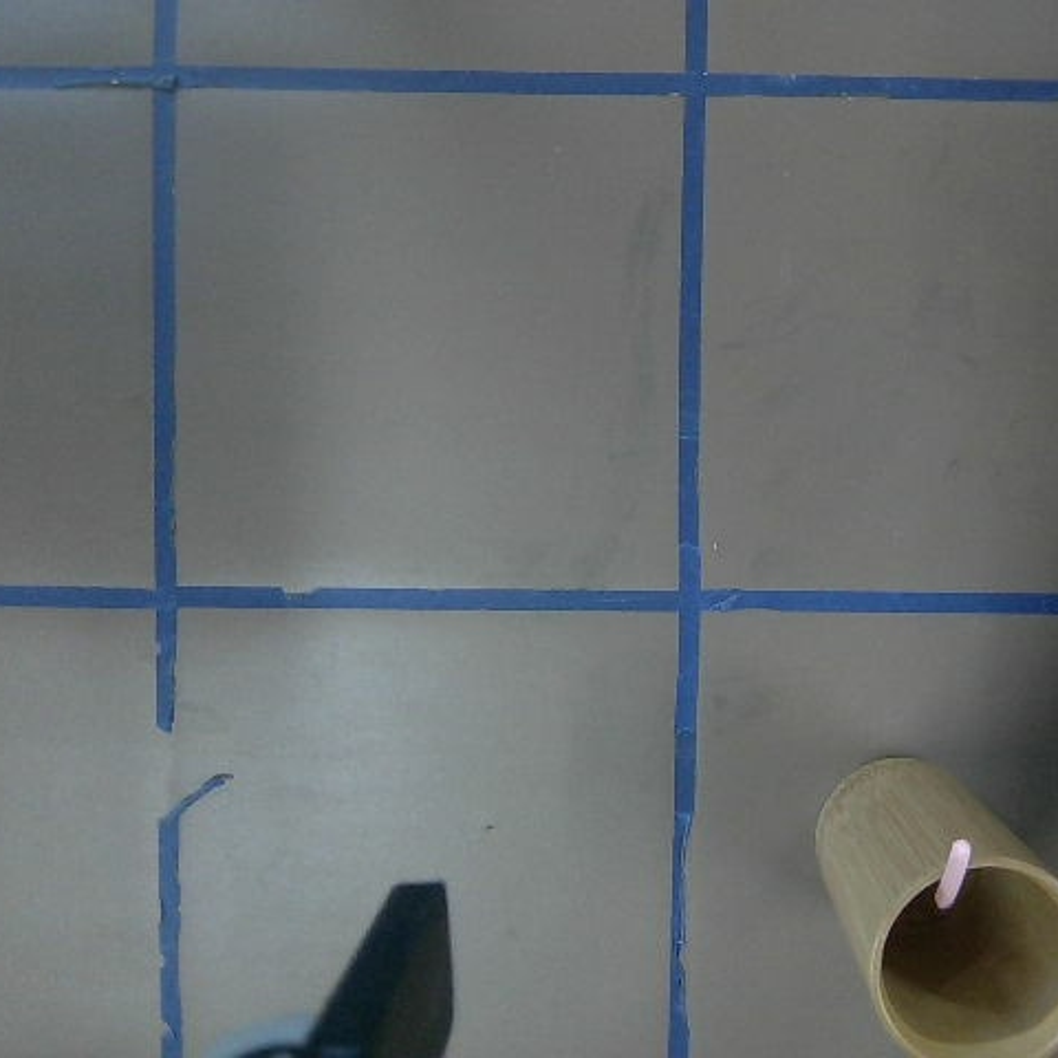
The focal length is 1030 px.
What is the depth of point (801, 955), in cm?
49.7
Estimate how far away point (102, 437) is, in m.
0.478
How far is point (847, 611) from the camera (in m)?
0.488
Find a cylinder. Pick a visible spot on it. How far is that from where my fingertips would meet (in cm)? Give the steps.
Where the fingertips would meet: at (754, 898), depth ≈ 16.0 cm
Cylinder: at (970, 979), depth ≈ 42.9 cm
Forward = object depth − fingertip depth = 42.9 − 16.0 = 26.9 cm
Right of the fingertips ≈ 11.0 cm
Down from the fingertips ≈ 13.1 cm
Straight-line distance = √(forward² + right² + down²) = √(26.9² + 11.0² + 13.1²) = 31.9 cm
